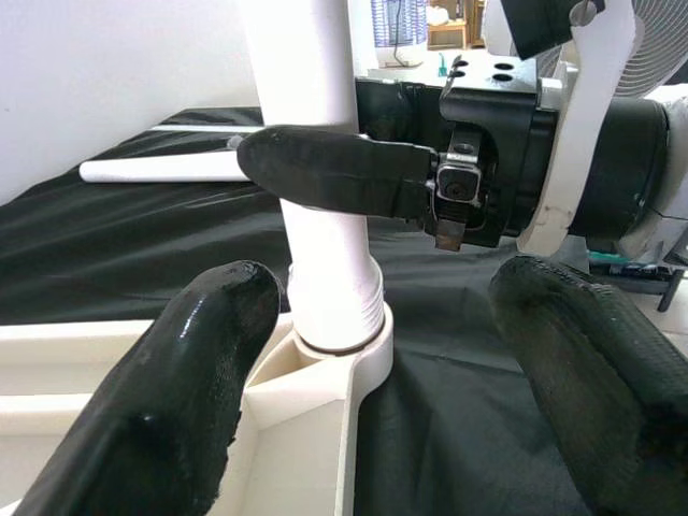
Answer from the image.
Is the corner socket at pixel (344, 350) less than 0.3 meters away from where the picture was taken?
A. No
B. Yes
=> B
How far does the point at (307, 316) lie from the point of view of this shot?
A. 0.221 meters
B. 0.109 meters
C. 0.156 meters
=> A
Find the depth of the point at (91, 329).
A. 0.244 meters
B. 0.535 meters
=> A
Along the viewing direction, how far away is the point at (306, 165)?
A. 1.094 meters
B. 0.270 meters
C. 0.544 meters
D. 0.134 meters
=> D
